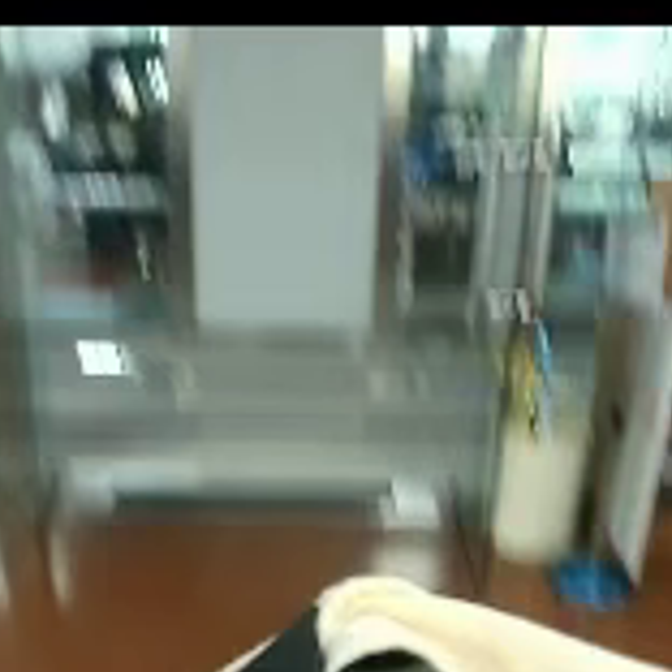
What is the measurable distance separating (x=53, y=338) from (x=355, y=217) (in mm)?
404

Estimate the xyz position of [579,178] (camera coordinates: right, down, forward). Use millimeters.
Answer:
(265, -170, 1105)

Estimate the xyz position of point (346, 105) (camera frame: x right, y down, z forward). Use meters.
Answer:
(0.012, -0.259, 1.151)

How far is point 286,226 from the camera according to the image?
1.188 m

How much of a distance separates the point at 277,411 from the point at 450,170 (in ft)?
1.178

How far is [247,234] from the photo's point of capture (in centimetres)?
119.2

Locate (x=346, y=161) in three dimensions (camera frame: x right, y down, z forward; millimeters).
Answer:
(12, -200, 1166)

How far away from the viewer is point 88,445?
49.71 inches

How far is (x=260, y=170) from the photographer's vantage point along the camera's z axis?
1.172 meters

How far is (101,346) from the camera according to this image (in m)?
1.233

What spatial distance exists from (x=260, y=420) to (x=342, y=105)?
39.1 centimetres

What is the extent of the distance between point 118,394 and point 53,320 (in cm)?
11.9

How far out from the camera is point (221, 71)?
114.3cm

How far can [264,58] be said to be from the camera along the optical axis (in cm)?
113.9

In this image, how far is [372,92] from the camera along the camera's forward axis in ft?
3.757

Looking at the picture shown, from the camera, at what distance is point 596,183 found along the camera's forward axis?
110.4 centimetres

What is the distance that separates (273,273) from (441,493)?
0.355 metres
